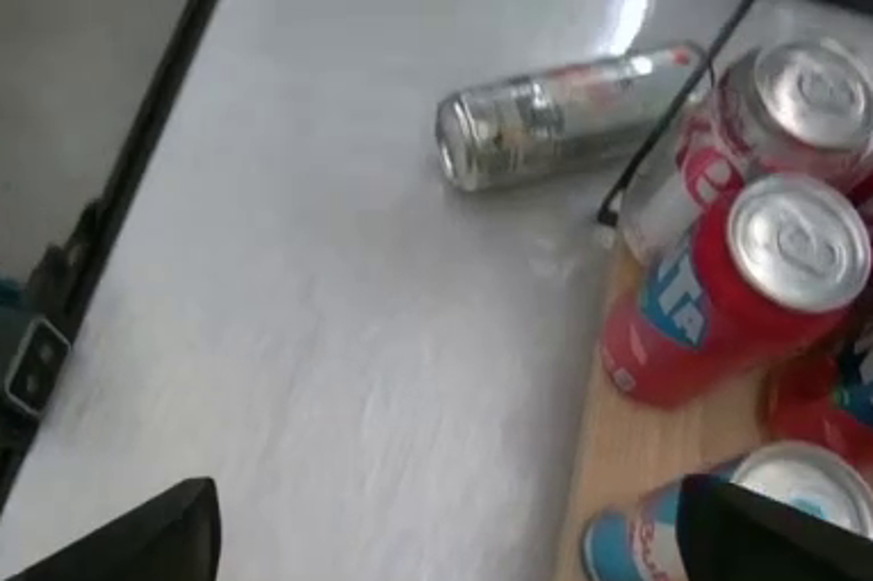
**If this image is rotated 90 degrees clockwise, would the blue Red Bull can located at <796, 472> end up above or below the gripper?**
below

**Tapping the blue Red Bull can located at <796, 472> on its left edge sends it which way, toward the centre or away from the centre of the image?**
away from the centre

